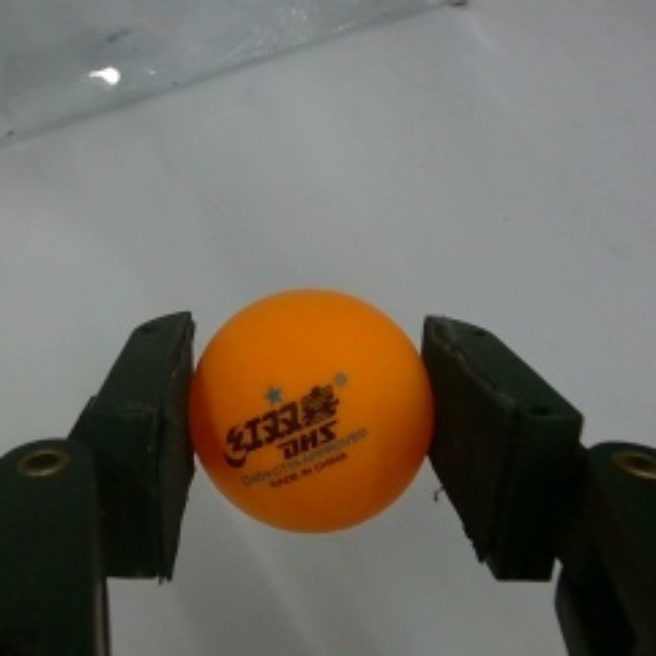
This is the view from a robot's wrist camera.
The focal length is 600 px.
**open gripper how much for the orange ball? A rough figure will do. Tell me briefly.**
roughly 32 millimetres

